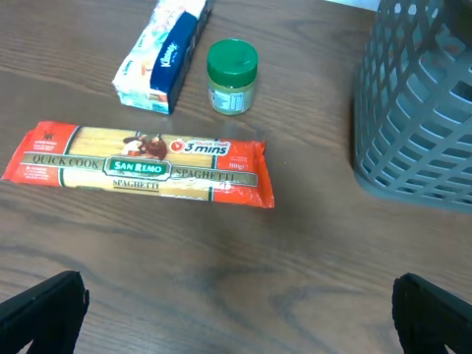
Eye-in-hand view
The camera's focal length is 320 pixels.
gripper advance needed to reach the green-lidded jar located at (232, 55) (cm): 36.2
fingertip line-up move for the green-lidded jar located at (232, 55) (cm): left: 0.8 and up: 3.2
